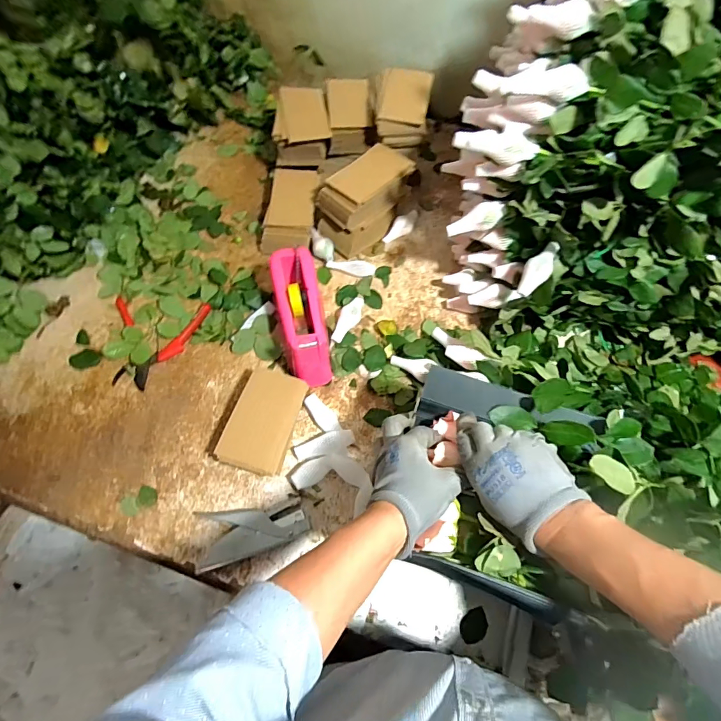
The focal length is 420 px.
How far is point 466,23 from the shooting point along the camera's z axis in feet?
2.63

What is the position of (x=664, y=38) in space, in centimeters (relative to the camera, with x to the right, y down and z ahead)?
(32.6, -34.5, 45.3)

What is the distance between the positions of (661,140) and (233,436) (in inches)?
26.14

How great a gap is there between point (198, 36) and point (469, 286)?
0.78 metres

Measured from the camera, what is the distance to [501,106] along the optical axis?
1.822ft

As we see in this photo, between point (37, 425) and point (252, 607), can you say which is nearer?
point (252, 607)

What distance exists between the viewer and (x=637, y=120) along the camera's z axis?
517 mm

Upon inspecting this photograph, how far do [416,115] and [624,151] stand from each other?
367mm

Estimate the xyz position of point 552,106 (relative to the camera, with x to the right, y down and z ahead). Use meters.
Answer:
(0.239, -0.316, 0.525)

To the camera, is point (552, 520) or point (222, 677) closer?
point (222, 677)

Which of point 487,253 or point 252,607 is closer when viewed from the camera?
point 252,607

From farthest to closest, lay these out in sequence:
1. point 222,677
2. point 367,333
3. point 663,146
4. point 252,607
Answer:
1. point 367,333
2. point 663,146
3. point 252,607
4. point 222,677

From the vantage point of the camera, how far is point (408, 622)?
1.751ft

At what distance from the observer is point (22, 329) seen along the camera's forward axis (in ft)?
2.23

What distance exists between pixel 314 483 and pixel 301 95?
72.7cm

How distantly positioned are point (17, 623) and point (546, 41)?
1441 millimetres

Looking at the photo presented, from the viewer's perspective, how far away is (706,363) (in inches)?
28.67

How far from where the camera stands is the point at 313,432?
641 mm

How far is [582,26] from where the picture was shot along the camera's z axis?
495mm

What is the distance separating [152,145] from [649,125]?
85.6 centimetres

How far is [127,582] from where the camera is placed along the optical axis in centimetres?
90.2

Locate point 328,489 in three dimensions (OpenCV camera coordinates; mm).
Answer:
(-47, 187, 613)

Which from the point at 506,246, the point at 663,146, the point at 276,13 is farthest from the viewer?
the point at 276,13
